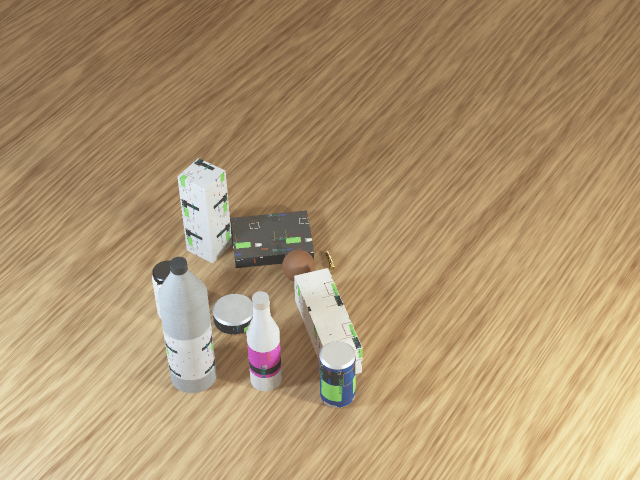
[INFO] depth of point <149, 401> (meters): 2.25
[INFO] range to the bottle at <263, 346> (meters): 2.17
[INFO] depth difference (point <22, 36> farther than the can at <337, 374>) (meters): 0.92
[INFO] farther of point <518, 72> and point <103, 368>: point <518, 72>
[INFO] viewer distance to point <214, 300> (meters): 2.42
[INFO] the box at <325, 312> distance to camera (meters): 2.30
